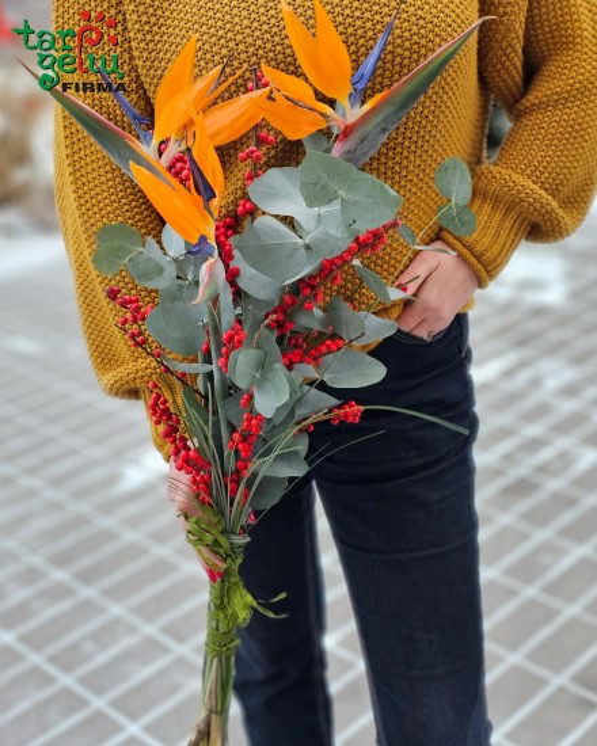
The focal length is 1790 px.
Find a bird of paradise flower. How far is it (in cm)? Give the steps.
Location: (177, 136)
Endpoints: (160, 82), (217, 290)
Apparent size = √((217 − 160)² + (290 − 82)²) = 216 px
Actual size ≈ 20.7 cm
Depth = focal length × actual size / apparent size = 1790 × 20.7 / 216 = 171.5 cm
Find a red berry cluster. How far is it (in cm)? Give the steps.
Location: (327, 276)
Endpoints: (269, 326), (398, 220)
Apparent size = √((398 − 269)² + (326 − 220)²) = 167 px
Actual size ≈ 16.4 cm
Depth = focal length × actual size / apparent size = 1790 × 16.4 / 167 = 175.8 cm
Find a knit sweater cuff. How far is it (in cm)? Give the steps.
Location: (493, 221)
Endpoints: (479, 285), (508, 171)
Apparent size = √((508 − 479)² + (285 − 171)²) = 118 px
Actual size ≈ 13.9 cm
Depth = focal length × actual size / apparent size = 1790 × 13.9 / 118 = 210.9 cm
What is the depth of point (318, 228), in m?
1.702
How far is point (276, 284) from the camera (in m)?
1.738
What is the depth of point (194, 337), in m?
1.760
